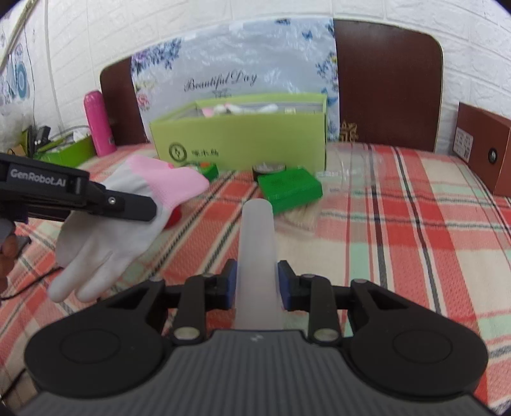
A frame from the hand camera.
Q: Moving at the same steady speed straight from the camera, which could the gripper reach last, the black tape roll at (268, 168) or the pink bottle at (97, 123)?
A: The pink bottle
Q: Which direction, right or left, would the pink bottle at (97, 123) need to go to end up on the other side of the frosted translucent tube at (257, 236) as seen by the camera?
A: Right
Q: Hit the pink bottle at (97, 123) sideways toward the farthest side edge of the frame. Which way is that, right or left?
A: Right
Q: Would the black tape roll at (268, 168) need a longer hook than the frosted translucent tube at (257, 236) to pull it in to the camera?
A: Yes
